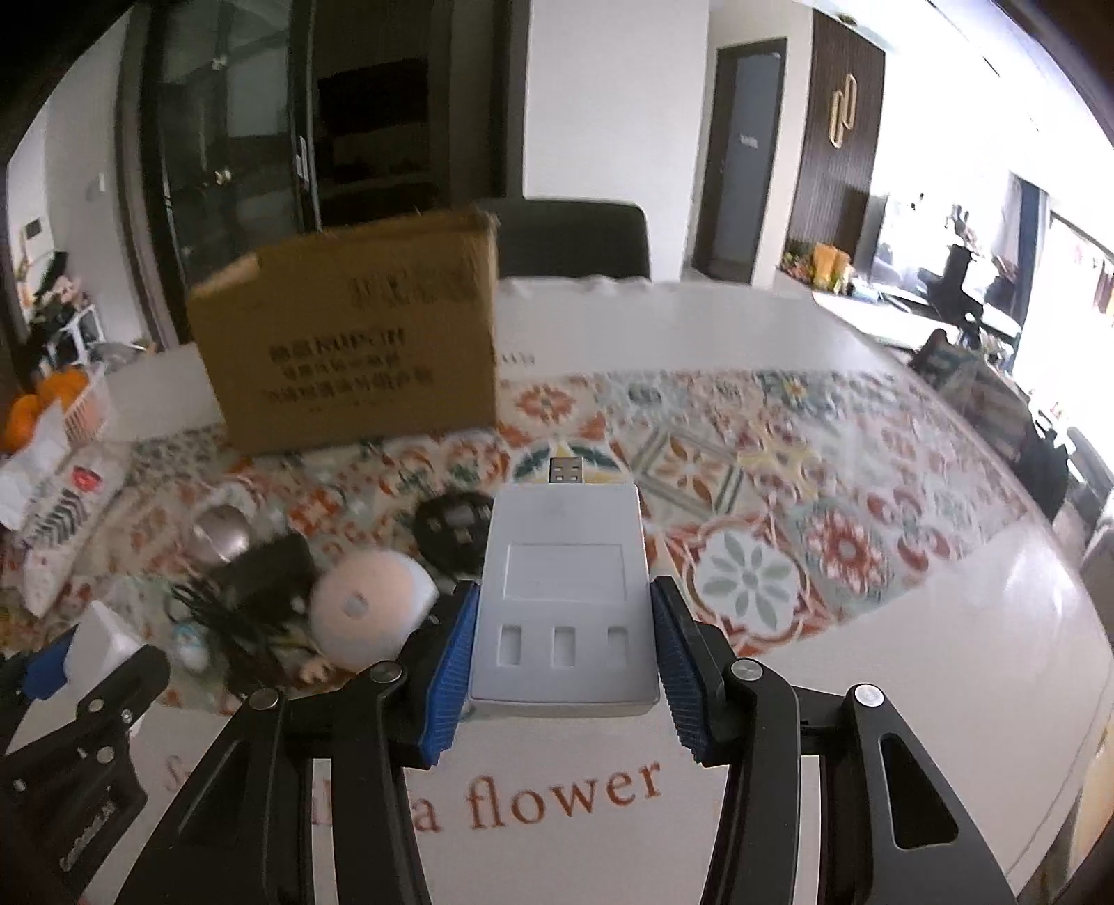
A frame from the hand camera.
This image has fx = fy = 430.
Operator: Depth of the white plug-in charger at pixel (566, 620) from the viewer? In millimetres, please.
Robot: About 106 mm.
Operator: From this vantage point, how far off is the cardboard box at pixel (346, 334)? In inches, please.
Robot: About 9.5 in.
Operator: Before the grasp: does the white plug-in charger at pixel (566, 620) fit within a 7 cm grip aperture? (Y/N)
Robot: Y.
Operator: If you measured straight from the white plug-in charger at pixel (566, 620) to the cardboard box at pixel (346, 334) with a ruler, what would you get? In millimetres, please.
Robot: About 235 mm.
